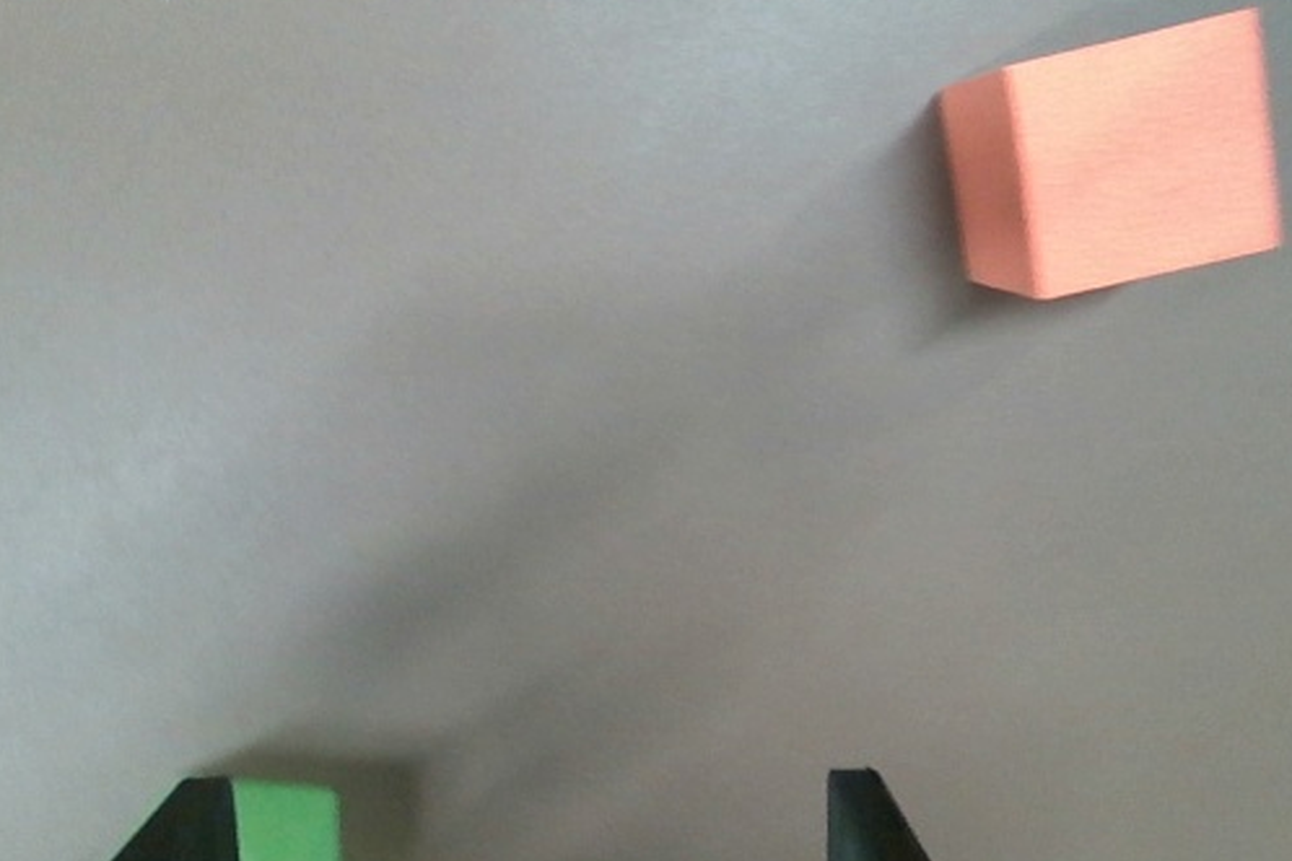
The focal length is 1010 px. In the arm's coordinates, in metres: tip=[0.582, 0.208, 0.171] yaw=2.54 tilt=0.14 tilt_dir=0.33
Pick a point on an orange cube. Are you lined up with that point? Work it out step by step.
Orange cube: pixel (1111, 164)
Where the gripper would land: (607, 486)
Error right in the image ≈ 0.127 m
Error up in the image ≈ 0.101 m
Image right, in the arm's axes = (cos(yaw), sin(yaw)) = (cos(2.54), sin(2.54)) = (-0.824, 0.566)
Image up, in the arm's axes = (-sin(yaw), cos(yaw)) = (-0.566, -0.824)
Move = error right × image right + error up × image up = 0.127 × (-0.824, 0.566) + 0.101 × (-0.566, -0.824) = (-0.162, -0.011) m
Goal = tip + move = (0.582, 0.208) + (-0.162, -0.011) = (0.420, 0.197) m
Distance to move = √((-0.162)² + (-0.011)²) = 0.162 m
Lined up (within 0.02 m)? 0.162 ≥ 0.02, so no
